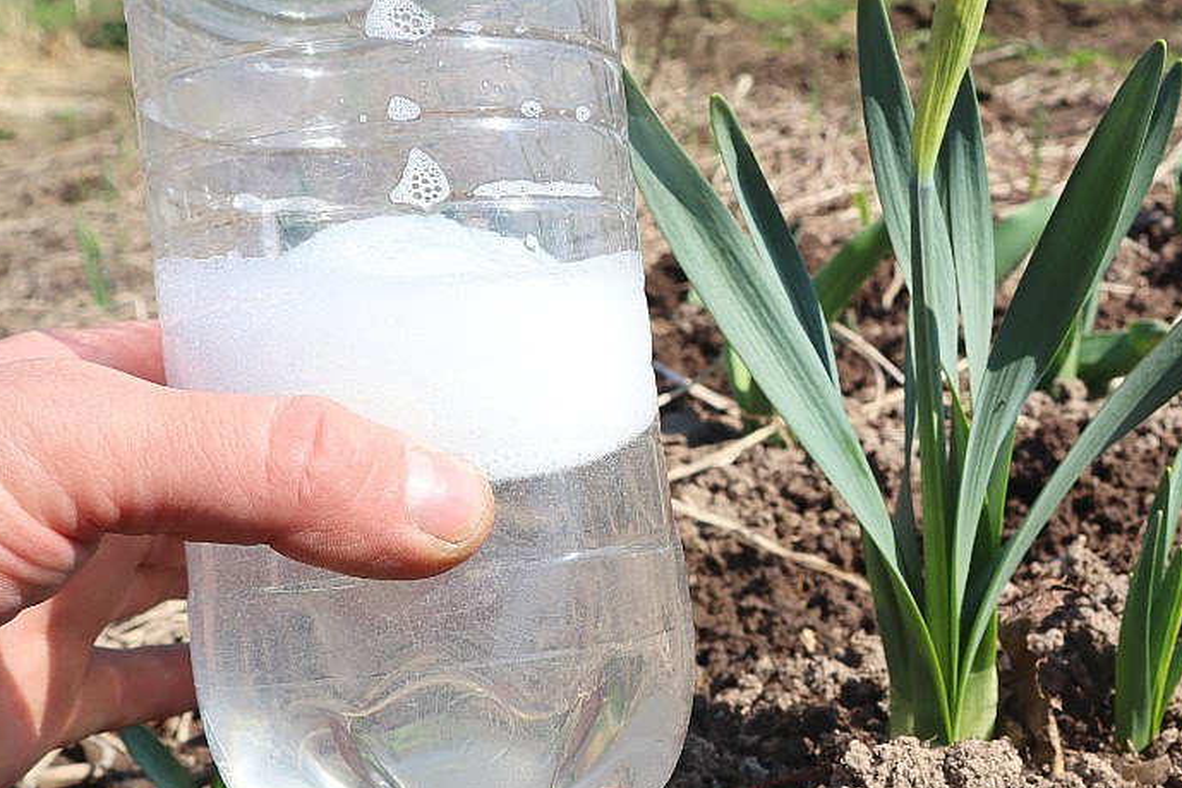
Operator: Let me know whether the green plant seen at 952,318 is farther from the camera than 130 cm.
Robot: Nope.
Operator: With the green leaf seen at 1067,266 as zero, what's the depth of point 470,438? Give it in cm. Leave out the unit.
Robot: -10.5
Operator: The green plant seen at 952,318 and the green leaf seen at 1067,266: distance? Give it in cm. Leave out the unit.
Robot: 4.1
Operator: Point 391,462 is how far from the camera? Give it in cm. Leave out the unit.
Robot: 53.1
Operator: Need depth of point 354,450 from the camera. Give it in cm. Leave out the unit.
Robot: 52.8
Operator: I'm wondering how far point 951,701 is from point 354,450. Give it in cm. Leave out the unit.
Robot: 24.8
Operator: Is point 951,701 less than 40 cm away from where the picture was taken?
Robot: Nope.
